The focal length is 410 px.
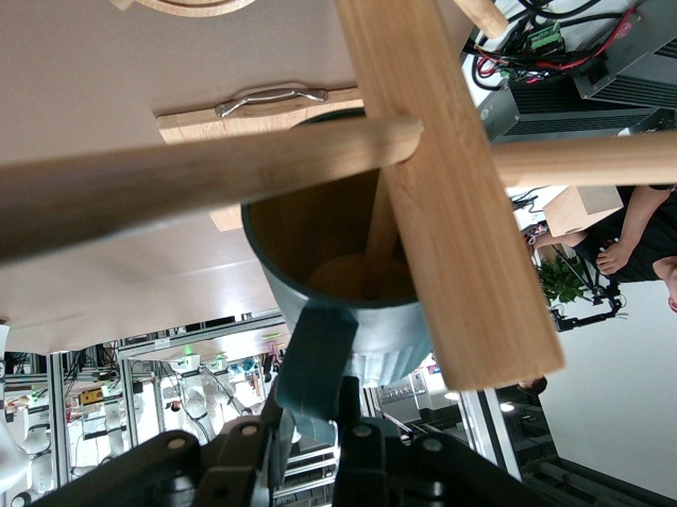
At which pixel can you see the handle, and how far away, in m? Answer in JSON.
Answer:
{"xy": [315, 366], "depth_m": 0.119}

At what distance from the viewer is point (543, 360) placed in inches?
3.38

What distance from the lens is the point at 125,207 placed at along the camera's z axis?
0.061 m

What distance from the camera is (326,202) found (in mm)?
186

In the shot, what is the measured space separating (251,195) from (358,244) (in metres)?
0.142

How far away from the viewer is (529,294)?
8.9cm

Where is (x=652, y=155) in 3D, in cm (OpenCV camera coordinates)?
(7.5, -2.3, 9.7)

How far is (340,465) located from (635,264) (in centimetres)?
186.4

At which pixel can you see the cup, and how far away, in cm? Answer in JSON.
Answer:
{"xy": [349, 318], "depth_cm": 12.6}

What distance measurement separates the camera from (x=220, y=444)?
4.55 inches

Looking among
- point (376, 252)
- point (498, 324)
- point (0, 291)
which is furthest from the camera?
point (0, 291)

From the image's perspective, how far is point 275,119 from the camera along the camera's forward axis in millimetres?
449

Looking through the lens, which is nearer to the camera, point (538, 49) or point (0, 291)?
point (538, 49)

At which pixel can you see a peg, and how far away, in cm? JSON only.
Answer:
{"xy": [210, 174], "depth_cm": 6.8}

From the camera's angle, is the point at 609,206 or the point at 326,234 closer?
the point at 326,234

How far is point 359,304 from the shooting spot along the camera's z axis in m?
0.121

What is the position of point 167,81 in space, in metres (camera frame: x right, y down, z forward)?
(-0.158, -0.159, 0.381)

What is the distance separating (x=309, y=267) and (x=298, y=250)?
0.016m

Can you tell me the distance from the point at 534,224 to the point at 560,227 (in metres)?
0.251

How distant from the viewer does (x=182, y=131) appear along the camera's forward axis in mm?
431
